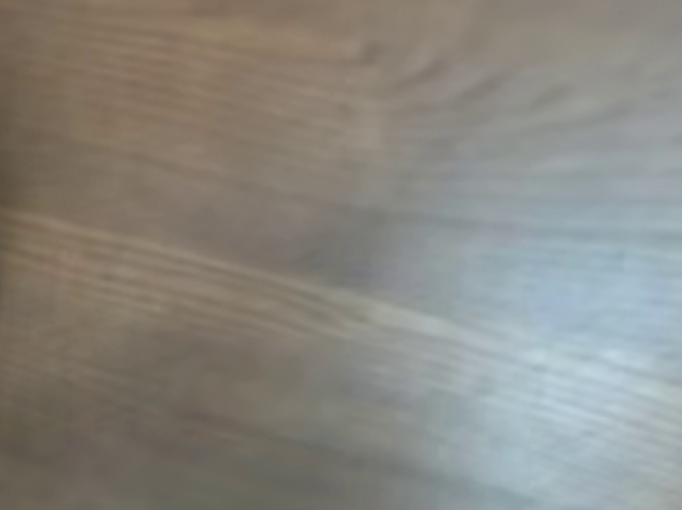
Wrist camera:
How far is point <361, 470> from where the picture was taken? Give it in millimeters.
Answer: About 439 millimeters
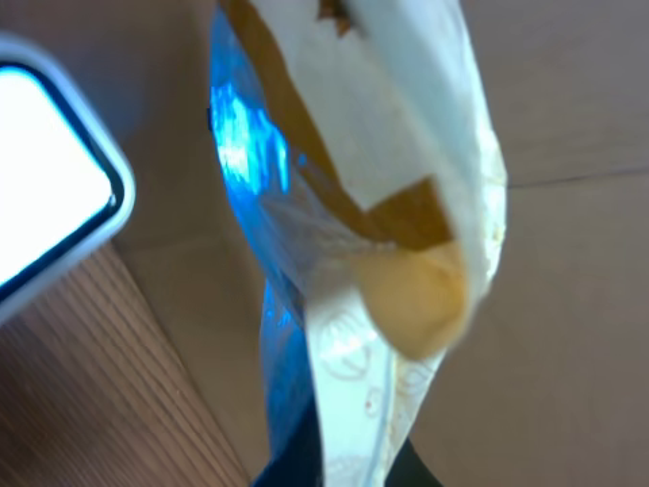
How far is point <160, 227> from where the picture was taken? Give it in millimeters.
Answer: About 299 millimeters
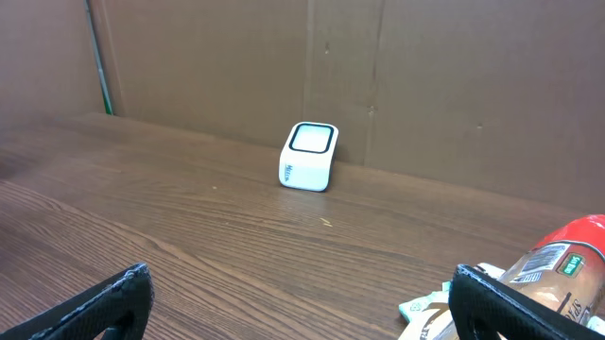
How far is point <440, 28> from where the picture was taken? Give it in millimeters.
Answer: About 510 millimeters
